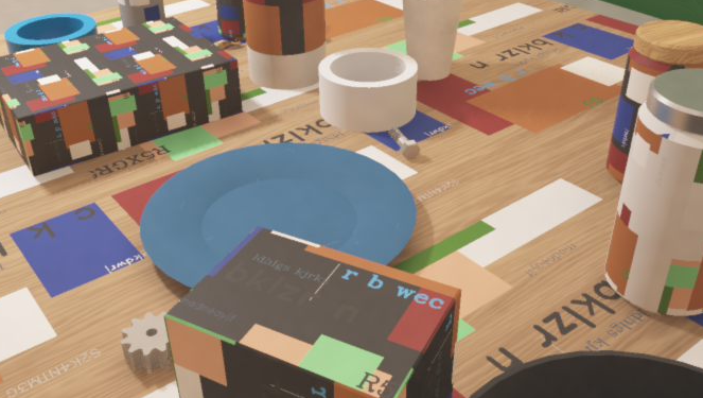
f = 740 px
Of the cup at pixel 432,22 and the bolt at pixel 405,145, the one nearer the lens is the bolt.
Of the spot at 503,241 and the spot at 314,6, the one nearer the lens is the spot at 503,241.
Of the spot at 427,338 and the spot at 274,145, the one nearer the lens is the spot at 427,338.
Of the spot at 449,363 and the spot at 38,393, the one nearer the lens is the spot at 449,363.
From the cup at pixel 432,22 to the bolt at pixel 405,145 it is 17.7 cm.
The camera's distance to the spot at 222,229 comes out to 57.8 cm.
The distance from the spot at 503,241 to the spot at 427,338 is 32.6 cm.
